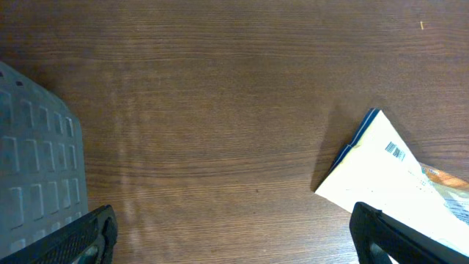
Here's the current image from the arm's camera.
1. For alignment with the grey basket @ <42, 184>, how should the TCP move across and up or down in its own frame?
In the gripper frame, pointing the fingers straight at the grey basket @ <42, 184> calls for a shift of 17.4 centimeters to the left and 6.4 centimeters down.
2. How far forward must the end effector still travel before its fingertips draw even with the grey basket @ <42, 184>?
The grey basket @ <42, 184> is 10.0 centimeters ahead.
